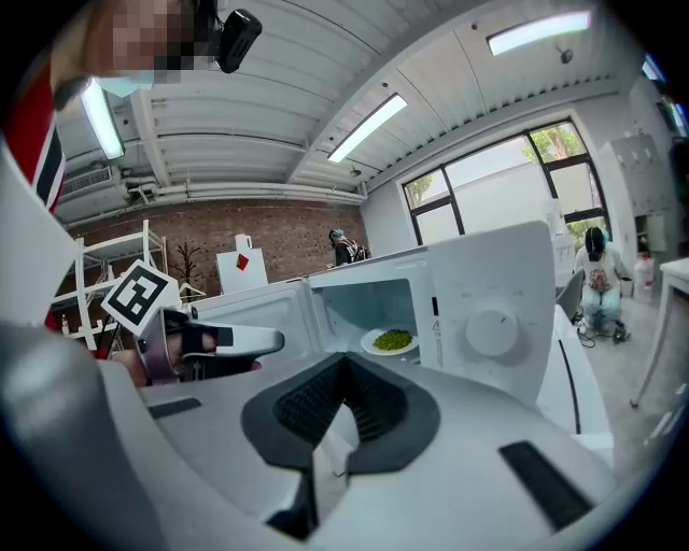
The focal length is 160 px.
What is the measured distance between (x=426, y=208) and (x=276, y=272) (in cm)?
280.2

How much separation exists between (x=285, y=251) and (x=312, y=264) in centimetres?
51.7

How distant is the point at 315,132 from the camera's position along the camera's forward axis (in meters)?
1.56

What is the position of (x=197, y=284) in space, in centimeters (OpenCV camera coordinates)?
(-203.9, 16.6, 178.7)

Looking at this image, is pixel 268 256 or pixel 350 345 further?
pixel 268 256

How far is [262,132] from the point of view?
1416mm

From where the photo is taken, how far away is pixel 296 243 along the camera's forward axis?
2.68 m

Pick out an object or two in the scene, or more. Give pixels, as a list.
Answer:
- round dial (492, 331)

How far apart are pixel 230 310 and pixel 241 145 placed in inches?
91.45

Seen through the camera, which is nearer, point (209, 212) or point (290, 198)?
point (209, 212)

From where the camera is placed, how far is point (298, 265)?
2676mm

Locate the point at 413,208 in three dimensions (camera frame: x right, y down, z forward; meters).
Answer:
(1.286, -1.209, 2.802)

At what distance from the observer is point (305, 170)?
92.80 inches

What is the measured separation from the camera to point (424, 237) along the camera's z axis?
109.58 inches

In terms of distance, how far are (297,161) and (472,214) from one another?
2.73 m

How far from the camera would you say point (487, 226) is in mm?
1950

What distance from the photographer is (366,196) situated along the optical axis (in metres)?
3.20

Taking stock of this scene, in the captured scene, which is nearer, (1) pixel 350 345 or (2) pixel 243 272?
(1) pixel 350 345
